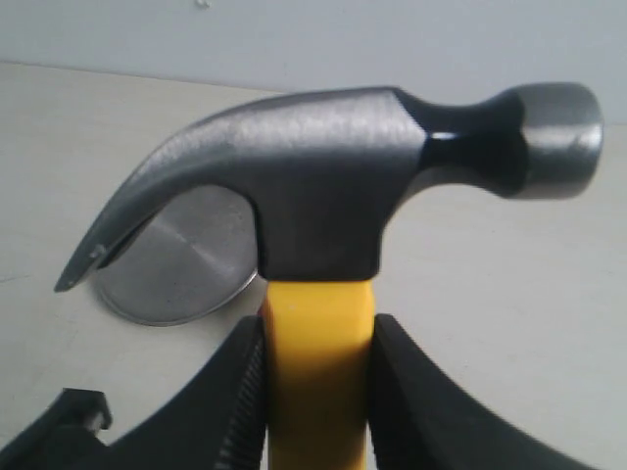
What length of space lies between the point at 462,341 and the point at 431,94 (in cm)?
31.1

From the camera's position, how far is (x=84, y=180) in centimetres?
66.9

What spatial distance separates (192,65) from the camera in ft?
2.367

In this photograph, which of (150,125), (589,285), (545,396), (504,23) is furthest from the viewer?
(150,125)

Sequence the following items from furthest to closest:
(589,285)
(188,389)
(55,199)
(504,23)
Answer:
(55,199) > (504,23) > (589,285) > (188,389)

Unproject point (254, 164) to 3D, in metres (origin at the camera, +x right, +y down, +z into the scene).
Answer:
(-0.011, -0.010, 0.092)

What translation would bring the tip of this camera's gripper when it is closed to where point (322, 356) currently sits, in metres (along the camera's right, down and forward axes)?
(0.001, -0.004, -0.017)

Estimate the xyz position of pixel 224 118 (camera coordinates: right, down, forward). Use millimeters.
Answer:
(-17, -19, 93)

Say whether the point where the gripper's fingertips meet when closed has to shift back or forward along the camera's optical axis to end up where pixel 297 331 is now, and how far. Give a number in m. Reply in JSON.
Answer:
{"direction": "back", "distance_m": 0.019}

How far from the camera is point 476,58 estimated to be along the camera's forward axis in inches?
21.03

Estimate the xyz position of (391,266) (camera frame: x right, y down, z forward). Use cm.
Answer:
(8.1, 5.1, 49.4)

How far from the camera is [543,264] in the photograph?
1.521 ft

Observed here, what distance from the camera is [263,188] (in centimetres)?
9.4

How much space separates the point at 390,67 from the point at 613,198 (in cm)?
28.2

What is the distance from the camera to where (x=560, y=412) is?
0.388 m

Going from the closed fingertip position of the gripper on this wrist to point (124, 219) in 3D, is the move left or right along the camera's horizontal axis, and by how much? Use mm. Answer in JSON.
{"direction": "left", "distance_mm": 40}

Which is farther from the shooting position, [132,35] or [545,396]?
[132,35]

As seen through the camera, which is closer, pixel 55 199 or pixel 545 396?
pixel 545 396

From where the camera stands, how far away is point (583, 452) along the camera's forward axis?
1.210ft

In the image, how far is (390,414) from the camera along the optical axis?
9.1 cm

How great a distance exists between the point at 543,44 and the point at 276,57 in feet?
1.051

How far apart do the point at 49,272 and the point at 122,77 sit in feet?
1.196

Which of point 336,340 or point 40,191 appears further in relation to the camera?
point 40,191

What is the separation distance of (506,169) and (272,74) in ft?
2.032

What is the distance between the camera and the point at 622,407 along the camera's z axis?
0.381m

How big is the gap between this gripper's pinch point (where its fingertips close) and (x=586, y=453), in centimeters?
35.4

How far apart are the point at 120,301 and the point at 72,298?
0.245 feet
